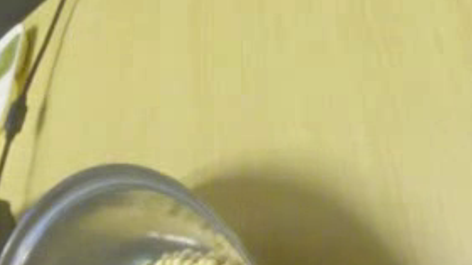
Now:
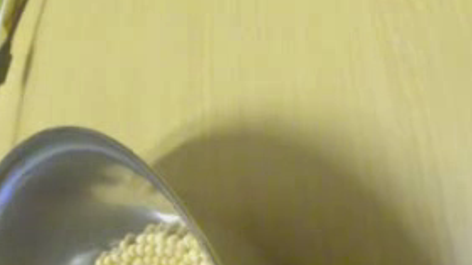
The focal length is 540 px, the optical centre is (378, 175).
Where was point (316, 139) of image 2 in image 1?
[310, 184]
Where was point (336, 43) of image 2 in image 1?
[326, 104]
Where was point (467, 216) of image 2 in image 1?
[435, 244]
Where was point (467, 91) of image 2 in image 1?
[434, 144]
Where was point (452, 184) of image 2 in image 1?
[423, 219]
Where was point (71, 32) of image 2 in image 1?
[83, 87]
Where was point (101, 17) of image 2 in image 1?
[113, 75]
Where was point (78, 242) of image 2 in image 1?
out of view
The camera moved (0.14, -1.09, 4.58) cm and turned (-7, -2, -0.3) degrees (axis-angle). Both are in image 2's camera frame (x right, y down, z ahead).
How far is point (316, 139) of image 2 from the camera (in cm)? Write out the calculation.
Match in image 1: (310, 184)
Lens distortion: too large to triangulate
Depth by eye ≈ 23.0 cm
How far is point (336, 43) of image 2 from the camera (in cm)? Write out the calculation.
Match in image 1: (326, 104)
Lens distortion: too large to triangulate
Depth by eye ≈ 23.3 cm
